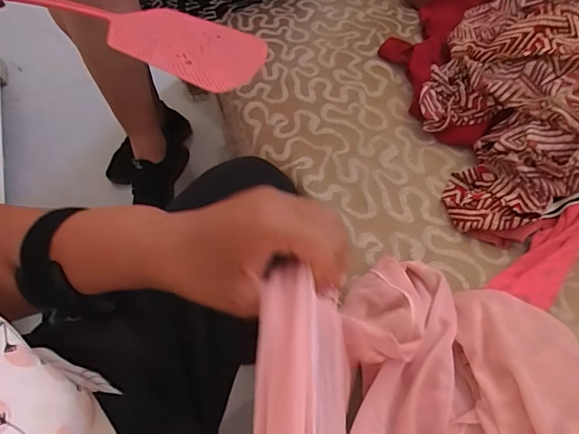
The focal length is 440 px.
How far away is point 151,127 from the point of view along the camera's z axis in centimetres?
94.4

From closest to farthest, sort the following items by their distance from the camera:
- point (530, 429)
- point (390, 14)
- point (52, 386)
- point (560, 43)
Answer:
point (52, 386) < point (530, 429) < point (560, 43) < point (390, 14)

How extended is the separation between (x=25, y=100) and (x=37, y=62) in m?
0.182

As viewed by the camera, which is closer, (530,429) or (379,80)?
(530,429)

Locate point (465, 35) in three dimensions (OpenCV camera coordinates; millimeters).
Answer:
(262, -268, 621)

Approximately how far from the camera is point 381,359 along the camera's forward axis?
379 mm

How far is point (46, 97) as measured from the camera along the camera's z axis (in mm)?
1504

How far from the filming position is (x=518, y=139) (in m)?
0.494

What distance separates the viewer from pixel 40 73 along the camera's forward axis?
56.41 inches

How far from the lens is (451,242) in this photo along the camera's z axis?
0.488 metres

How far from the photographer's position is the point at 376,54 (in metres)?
0.683

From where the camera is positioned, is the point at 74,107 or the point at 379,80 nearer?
the point at 379,80

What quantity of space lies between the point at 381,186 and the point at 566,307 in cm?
24.2

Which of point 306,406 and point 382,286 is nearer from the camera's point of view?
point 306,406

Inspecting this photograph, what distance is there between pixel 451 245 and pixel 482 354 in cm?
14.1

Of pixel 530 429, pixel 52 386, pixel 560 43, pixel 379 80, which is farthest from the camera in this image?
pixel 379 80

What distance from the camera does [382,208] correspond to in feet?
1.719

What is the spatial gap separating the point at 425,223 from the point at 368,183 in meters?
0.088

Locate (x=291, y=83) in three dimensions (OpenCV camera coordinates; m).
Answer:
(0.006, -0.205, 0.676)

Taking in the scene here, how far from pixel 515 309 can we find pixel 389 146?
26.5 cm

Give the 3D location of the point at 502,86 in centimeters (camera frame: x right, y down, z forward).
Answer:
(26.9, -16.4, 52.4)

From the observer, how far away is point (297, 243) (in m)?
0.252

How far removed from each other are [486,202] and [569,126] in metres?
0.120
